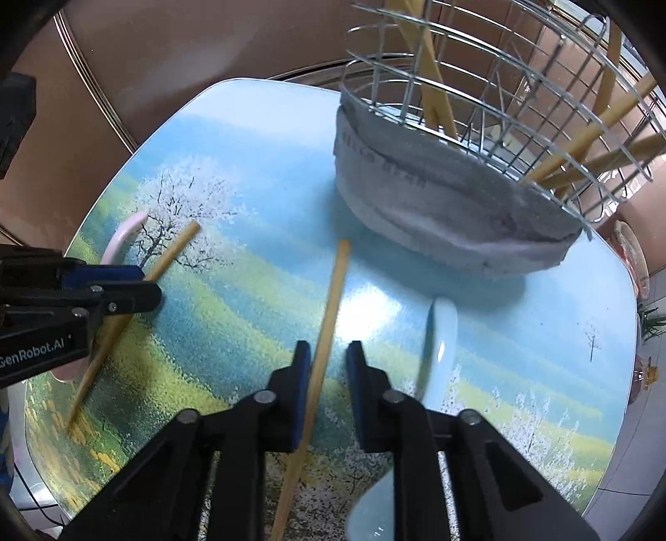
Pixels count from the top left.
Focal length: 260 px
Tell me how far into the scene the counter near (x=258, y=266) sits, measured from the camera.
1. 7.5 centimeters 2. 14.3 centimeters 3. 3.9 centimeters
2. 14.3 centimeters

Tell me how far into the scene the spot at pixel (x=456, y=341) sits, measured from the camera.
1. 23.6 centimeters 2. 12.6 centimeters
2. 12.6 centimeters

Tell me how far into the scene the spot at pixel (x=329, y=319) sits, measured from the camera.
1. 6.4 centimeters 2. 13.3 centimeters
2. 13.3 centimeters

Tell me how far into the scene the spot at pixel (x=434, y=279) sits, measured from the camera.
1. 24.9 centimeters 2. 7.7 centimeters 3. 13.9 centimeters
3. 13.9 centimeters

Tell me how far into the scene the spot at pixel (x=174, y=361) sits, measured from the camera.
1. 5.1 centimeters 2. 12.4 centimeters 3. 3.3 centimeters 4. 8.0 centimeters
2. 12.4 centimeters

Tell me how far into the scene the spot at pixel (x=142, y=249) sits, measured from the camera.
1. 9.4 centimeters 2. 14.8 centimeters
2. 14.8 centimeters

